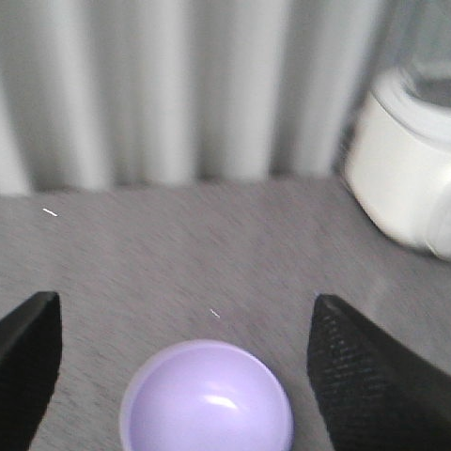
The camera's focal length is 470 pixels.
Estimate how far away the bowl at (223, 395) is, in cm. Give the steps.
Physical size ≈ 13.8 cm
Edge pixels: (124, 395), (286, 395)
Size in pixels = 286 − 124 = 162 px
Distance = focal length × physical size ÷ size in pixels = 470 × 13.8 ÷ 162 = 40.0 cm
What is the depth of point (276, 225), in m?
0.669
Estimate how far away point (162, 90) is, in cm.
65.8
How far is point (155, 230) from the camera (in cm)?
66.7
